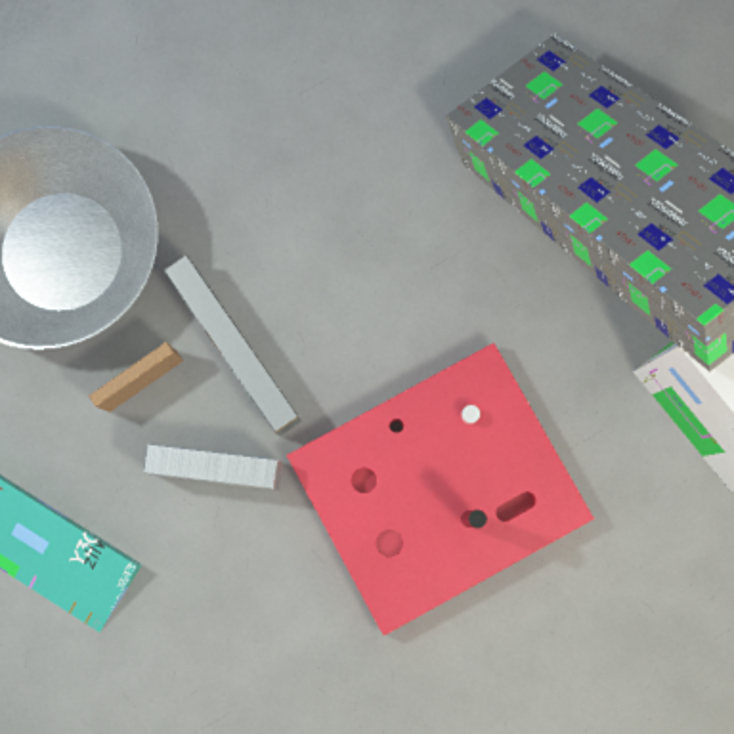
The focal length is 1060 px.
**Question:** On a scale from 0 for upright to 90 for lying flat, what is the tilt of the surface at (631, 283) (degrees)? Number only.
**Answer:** 0

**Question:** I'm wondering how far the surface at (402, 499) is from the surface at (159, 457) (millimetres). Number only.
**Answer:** 155

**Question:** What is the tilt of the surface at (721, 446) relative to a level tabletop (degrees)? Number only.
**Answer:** 90

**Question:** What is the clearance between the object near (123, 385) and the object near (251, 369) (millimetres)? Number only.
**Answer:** 24

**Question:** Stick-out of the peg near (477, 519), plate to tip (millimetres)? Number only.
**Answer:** 54

